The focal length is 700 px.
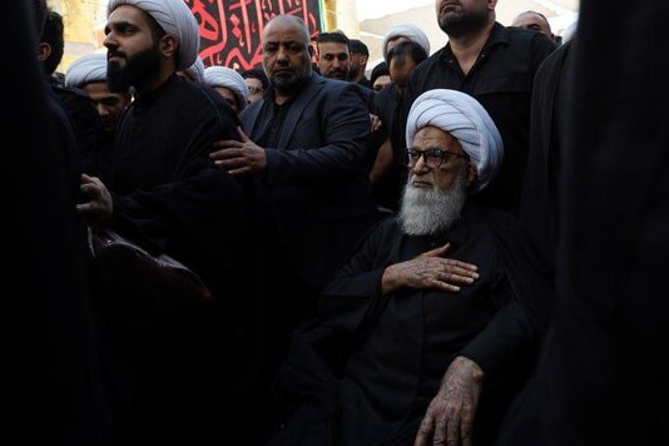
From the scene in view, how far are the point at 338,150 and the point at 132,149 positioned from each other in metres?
0.80

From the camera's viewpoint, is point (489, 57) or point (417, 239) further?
point (489, 57)

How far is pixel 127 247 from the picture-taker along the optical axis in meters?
1.65

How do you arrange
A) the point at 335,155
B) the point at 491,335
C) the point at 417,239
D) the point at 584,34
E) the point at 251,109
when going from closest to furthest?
the point at 584,34, the point at 491,335, the point at 417,239, the point at 335,155, the point at 251,109

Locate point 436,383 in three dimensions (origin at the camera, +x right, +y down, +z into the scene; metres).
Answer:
(0.26, 0.41, 1.77)

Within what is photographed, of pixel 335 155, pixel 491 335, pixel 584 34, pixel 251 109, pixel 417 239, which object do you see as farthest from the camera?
pixel 251 109

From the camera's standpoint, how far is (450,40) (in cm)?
279

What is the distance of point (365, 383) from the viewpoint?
1.87m

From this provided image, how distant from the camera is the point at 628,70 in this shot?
0.29m

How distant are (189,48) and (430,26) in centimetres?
2173

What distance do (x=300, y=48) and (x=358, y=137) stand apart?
559 mm

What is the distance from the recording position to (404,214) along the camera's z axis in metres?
2.12

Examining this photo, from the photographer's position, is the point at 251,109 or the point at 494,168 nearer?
the point at 494,168

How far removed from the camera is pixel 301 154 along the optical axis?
8.33 feet

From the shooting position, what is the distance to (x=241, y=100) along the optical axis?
432 cm

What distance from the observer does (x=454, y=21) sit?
9.02 feet

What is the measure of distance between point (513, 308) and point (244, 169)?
991mm

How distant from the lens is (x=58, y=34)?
2.35 meters

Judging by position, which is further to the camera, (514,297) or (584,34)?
(514,297)

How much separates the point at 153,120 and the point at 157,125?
2cm

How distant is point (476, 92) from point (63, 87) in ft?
4.82

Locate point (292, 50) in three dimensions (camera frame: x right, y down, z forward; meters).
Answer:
(-0.19, -0.76, 3.06)

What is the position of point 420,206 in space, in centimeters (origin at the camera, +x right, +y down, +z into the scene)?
(26, -5, 208)
